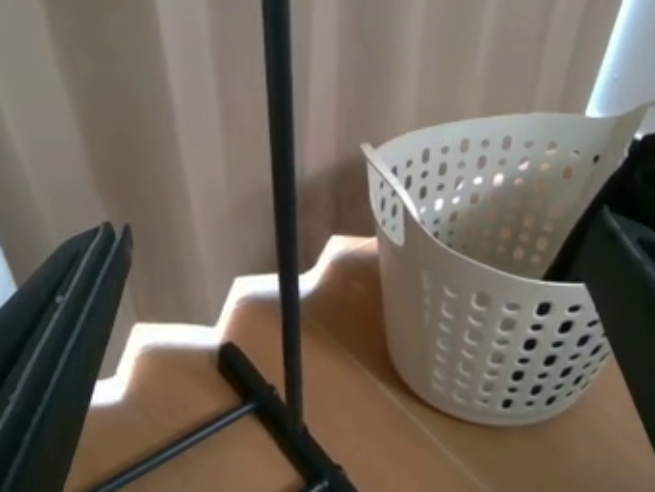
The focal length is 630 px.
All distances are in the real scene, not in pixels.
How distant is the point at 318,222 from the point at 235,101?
28.7cm

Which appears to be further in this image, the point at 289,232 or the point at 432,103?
the point at 432,103

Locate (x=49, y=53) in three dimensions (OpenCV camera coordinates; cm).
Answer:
(-30.6, -21.2, 68.5)

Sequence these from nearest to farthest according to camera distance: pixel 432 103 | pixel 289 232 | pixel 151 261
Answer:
pixel 289 232
pixel 151 261
pixel 432 103

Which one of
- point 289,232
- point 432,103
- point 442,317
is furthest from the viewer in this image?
point 432,103

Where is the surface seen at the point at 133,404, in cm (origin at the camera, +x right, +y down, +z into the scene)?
(-29.9, 24.3, 95.2)

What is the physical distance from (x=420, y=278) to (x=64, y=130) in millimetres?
460

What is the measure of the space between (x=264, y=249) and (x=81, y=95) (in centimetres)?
44.6

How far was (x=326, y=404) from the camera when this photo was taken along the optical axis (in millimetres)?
953

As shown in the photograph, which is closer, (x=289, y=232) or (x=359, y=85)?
(x=289, y=232)

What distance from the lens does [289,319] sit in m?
0.719

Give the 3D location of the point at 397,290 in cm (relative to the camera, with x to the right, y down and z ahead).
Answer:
(9.3, 5.9, 84.0)

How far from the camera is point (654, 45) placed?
4.261 feet

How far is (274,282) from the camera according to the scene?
114.3 cm

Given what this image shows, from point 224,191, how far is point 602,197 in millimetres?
544

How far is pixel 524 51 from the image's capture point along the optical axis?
3.944 feet

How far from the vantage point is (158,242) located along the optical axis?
2.979ft

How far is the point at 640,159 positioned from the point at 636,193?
0.070 meters

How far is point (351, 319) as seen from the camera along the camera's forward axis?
1100mm

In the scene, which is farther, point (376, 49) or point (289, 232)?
point (376, 49)

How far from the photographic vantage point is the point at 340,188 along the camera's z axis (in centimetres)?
111.7

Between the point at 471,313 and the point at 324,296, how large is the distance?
17.24 inches

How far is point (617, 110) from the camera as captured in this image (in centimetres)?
141.1
